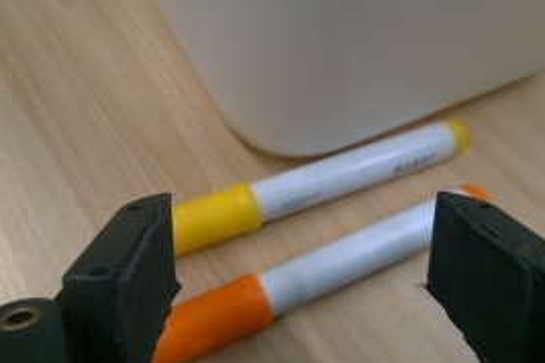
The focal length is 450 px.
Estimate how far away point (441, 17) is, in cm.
11.9
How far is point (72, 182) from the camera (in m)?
0.167
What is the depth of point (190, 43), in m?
0.165
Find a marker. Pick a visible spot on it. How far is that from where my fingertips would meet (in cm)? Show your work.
Where the fingertips would meet: pixel (299, 217), depth ≈ 11.2 cm
Marker: pixel (225, 215), depth ≈ 14.7 cm
Ahead = object depth - fingertip depth = 14.7 - 11.2 = 3.5 cm
Right of the fingertips ≈ -2.2 cm
Down from the fingertips ≈ 0.1 cm
Total distance = sqrt(ahead^2 + right^2 + down^2) = sqrt(3.5^2 + (-2.2)^2 + 0.1^2) = 4.1 cm
